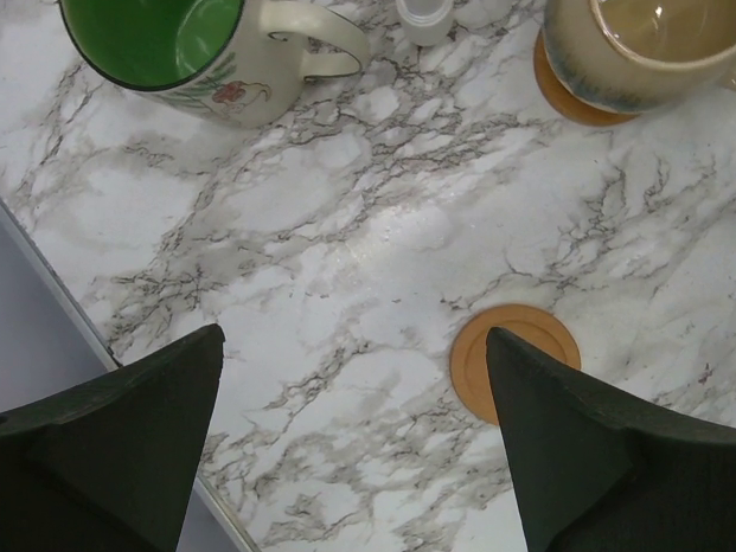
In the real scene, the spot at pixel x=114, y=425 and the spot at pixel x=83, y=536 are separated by 0.7 inches, point to point.
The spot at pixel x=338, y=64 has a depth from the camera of 12.0 inches.
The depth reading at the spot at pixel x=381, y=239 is 13.2 inches.
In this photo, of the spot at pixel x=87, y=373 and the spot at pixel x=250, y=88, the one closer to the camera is the spot at pixel x=250, y=88.
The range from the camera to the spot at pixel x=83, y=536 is 3.1 inches.
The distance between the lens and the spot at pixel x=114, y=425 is 3.4 inches.
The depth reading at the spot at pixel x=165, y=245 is 14.3 inches.
